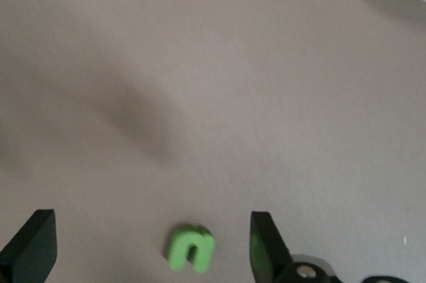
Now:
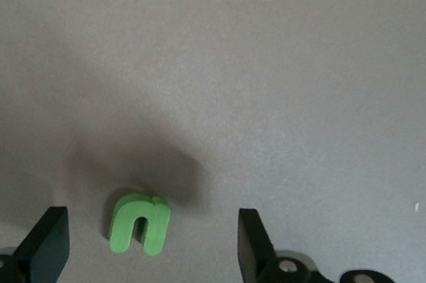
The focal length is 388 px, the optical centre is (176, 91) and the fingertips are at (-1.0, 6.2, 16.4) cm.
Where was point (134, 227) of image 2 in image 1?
[188, 252]
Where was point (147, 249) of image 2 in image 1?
[196, 268]
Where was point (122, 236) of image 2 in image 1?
[178, 259]
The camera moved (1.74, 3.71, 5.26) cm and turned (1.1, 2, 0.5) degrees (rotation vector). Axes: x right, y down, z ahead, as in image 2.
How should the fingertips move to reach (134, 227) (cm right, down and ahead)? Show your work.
Match in image 1: (188, 252)
Lens distortion: small
With the camera's turn undone = (188, 252) rotated by (-1.1, -2, -0.5) degrees = (176, 261)
Disparity in x = 176 - 134 = 42 px
Pixels from centre = 176 - 176 = 0 px
Depth = (focal length * move right - pixels from centre * move ahead) / disparity = (388 * 1.74 - 0 * 5.26) / 42 = (675.12 - 0) / 42 = 675.12 / 42 = 16.1 cm
Right of the camera = (x - centre x) * depth / focal length = (134 - 176) * 16.1 / 388 = -1.7 cm
Down from the camera = (y - centre y) * depth / focal length = (227 - 91) * 16.1 / 388 = 5.6 cm
From the fingertips = (right, down, depth) - fingertips = (-1.7, 5.6, 16.1) - (-1.0, 6.2, 16.4) = (-0.7, -0.6, -0.3) cm
If I closed now, would that point be between the fingertips? yes
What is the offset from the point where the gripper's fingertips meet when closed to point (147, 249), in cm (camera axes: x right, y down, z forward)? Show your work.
Match in image 1: (196, 268)
Lens distortion: small
With the camera's turn undone = (196, 268) rotated by (-1.1, -2, -0.5) degrees = (184, 277)
Disparity in x = 184 - 147 = 37 px
Pixels from centre = 184 - 176 = 8 px
Depth = (focal length * move right - pixels from centre * move ahead) / disparity = (388 * 1.74 - 8 * 5.26) / 37 = (675.12 - 42.08) / 37 = 633.04 / 37 = 17.1 cm
Right of the camera = (x - centre x) * depth / focal length = (147 - 176) * 17.1 / 388 = -1.3 cm
Down from the camera = (y - centre y) * depth / focal length = (249 - 91) * 17.1 / 388 = 7.0 cm
From the fingertips = (right, down, depth) - fingertips = (-1.3, 7.0, 17.1) - (-1.0, 6.2, 16.4) = (-0.3, 0.8, 0.7) cm
If I closed now, would that point be between the fingertips? maybe
